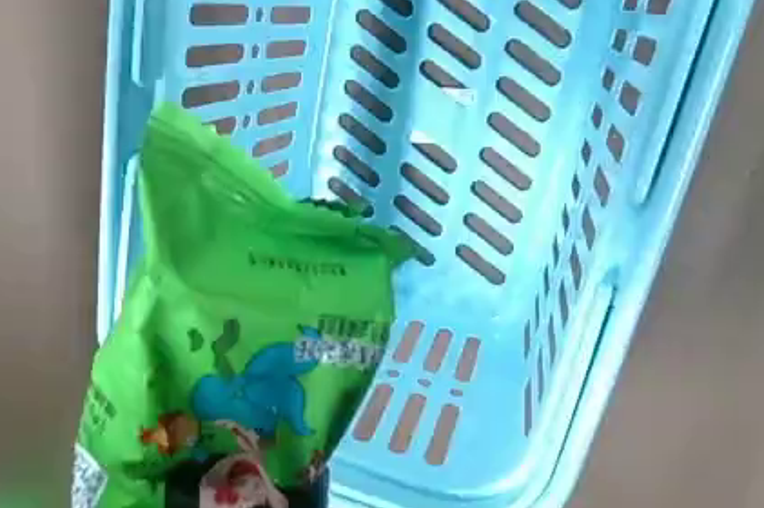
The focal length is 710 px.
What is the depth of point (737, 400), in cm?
43.8
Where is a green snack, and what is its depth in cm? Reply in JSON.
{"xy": [236, 360], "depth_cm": 12.7}
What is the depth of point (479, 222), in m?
0.451
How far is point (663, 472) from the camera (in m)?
0.469
